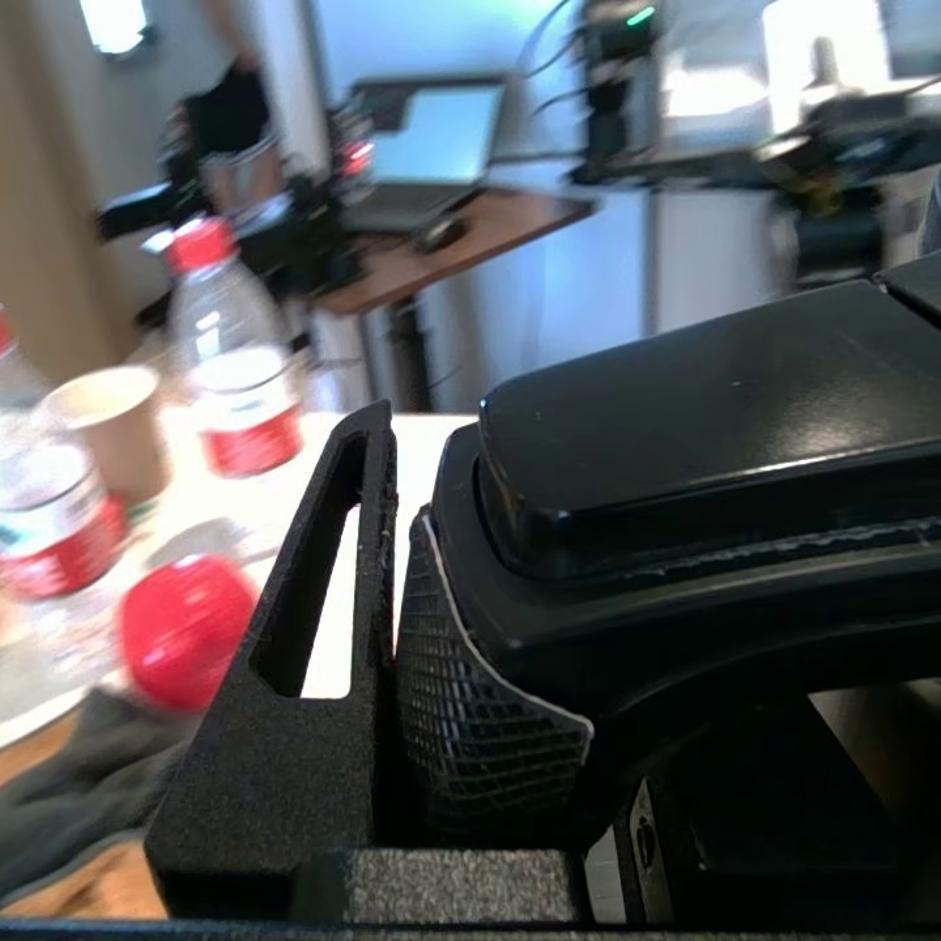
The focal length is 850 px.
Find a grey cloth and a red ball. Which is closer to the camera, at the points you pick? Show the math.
Grey cloth: pixel (56, 814), depth ≈ 35.7 cm
Red ball: pixel (183, 616), depth ≈ 42.3 cm
Depths: 35.7 < 42.3
Closer: grey cloth
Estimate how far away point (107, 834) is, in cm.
36.0
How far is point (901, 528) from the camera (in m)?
0.063
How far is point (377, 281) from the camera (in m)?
1.187
